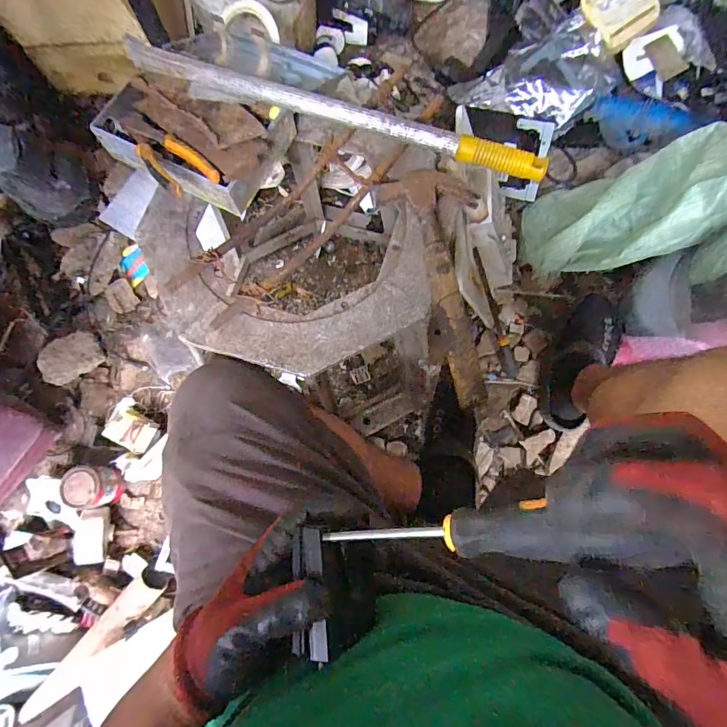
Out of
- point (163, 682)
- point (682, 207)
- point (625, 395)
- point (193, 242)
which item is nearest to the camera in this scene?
point (163, 682)

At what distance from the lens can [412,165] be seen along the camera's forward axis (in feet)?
1.935

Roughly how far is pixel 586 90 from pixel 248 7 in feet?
2.227

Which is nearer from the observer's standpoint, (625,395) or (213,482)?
(213,482)

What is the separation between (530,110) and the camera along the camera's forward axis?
36.21 inches

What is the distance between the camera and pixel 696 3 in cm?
86.8

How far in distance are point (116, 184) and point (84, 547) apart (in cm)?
79.8

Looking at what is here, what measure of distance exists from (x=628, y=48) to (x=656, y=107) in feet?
0.424

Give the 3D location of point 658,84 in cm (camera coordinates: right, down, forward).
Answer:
(59.6, -56.3, 86.5)

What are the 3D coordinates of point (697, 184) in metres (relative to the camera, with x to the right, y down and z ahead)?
(0.522, -0.280, 0.669)

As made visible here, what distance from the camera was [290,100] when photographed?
526mm

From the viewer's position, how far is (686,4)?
0.876m

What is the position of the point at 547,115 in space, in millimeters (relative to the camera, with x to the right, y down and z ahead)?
(391, -529, 913)

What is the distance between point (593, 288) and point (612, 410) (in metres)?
0.499

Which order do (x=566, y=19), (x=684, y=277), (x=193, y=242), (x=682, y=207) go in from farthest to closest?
(x=566, y=19) > (x=684, y=277) > (x=682, y=207) > (x=193, y=242)

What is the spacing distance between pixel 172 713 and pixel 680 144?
3.395 feet

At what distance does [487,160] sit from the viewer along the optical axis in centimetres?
50.3

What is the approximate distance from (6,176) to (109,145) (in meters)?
0.387

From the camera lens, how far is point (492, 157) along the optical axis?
500 mm

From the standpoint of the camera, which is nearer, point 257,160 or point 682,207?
point 257,160

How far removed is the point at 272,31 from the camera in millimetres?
752

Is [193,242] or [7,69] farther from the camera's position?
[7,69]

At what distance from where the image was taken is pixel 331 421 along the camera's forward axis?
0.578 meters
